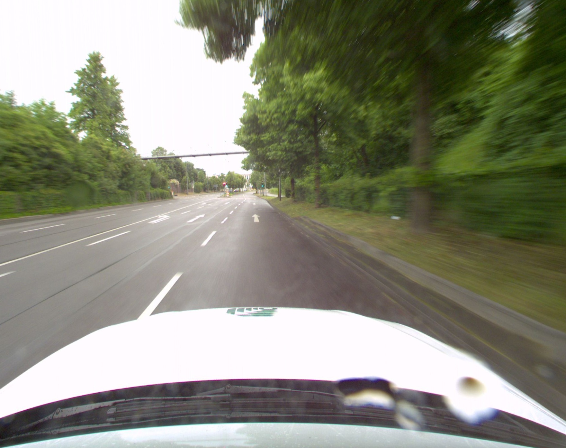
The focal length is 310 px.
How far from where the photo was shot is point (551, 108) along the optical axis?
39.2 feet

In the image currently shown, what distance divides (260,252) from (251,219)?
9123 millimetres

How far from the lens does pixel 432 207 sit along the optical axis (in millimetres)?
6949

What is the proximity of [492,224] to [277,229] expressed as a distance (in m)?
7.41

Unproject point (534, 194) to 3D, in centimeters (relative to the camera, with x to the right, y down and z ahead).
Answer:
(387, -49, 535)

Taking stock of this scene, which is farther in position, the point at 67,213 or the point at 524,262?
the point at 67,213

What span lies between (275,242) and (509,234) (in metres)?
5.46

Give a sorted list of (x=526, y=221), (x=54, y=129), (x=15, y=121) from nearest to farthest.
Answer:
1. (x=526, y=221)
2. (x=15, y=121)
3. (x=54, y=129)

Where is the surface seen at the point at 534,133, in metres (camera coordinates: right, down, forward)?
(8.92, -3.28, 12.06)

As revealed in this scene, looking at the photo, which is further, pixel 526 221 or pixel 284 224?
pixel 284 224

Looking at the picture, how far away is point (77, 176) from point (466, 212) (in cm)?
2532

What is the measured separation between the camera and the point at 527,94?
40.9 ft

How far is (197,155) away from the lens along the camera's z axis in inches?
1716

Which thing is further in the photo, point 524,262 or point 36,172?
point 36,172

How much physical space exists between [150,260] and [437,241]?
596 centimetres

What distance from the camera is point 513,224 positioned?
5478mm

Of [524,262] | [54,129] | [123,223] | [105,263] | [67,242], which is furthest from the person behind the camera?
[54,129]

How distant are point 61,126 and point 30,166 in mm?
6128

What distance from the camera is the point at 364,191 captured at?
11682 millimetres

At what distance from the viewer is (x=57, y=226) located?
13475 mm

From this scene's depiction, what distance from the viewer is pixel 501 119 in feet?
44.2

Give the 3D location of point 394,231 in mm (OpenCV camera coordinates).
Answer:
(2535, 144, 7708)

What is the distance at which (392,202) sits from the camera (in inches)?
380
